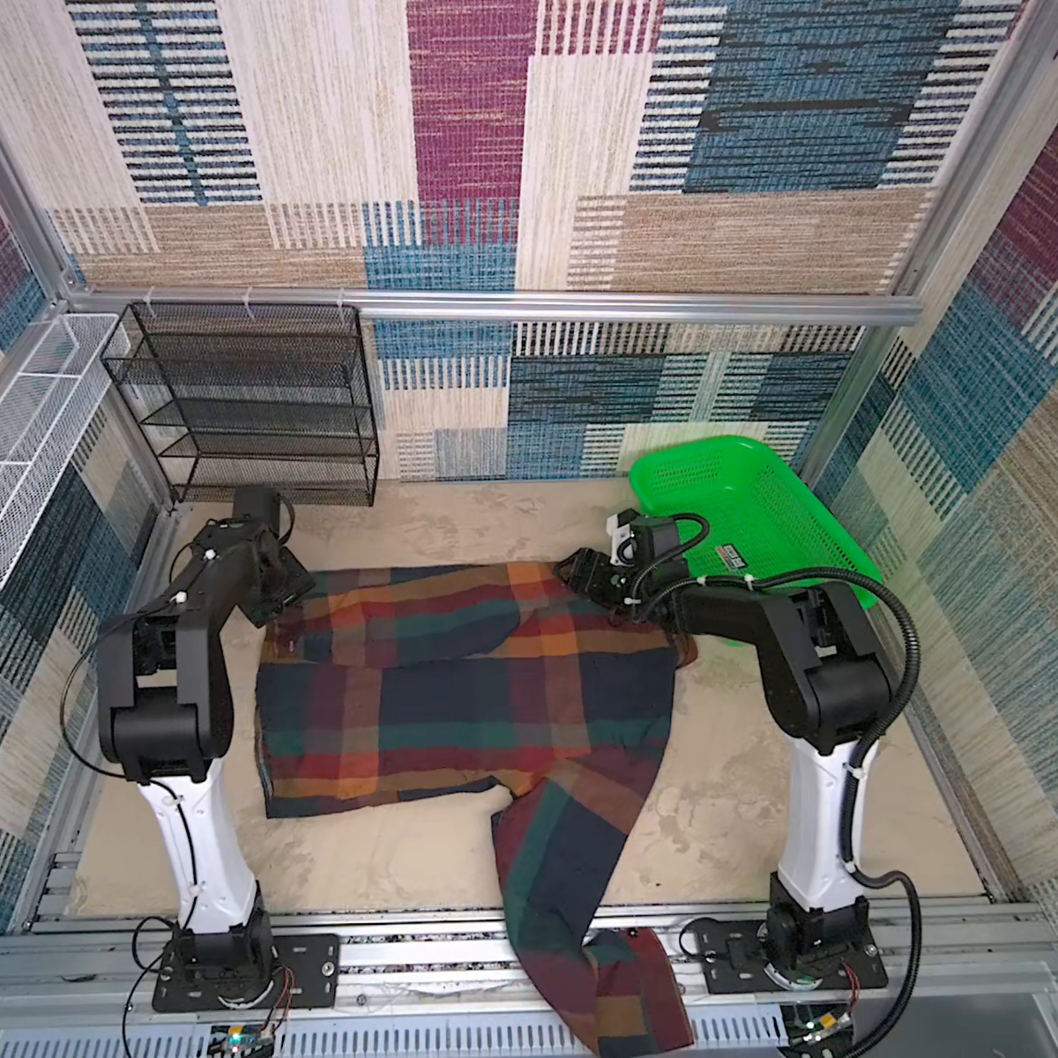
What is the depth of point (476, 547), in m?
1.148
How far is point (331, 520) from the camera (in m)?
1.187
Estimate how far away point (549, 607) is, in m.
1.044
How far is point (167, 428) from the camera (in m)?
1.164
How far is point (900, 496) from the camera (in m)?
1.022
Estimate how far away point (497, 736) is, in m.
0.917
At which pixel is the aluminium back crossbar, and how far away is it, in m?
(903, 306), 0.963 m
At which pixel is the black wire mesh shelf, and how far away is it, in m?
(235, 402), 1.128 m
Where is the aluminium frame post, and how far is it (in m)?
(903, 296), 0.963 m
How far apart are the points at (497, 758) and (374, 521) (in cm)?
48.7
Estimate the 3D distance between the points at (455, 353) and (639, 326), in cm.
29.1
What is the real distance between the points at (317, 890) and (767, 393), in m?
1.028
